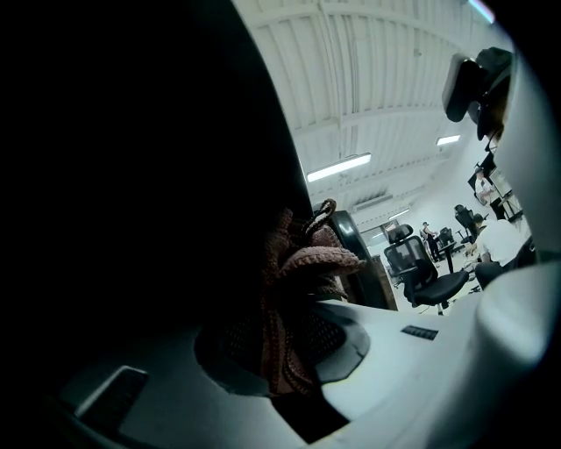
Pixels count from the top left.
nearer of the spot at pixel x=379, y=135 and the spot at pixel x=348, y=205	the spot at pixel x=379, y=135
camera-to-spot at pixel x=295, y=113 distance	5.0 ft
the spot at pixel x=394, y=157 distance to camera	7.4 ft
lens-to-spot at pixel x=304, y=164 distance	7.2 ft
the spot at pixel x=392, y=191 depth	10.9 ft
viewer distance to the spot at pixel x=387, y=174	8.8 ft
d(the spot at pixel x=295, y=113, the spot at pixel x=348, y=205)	9.7 ft
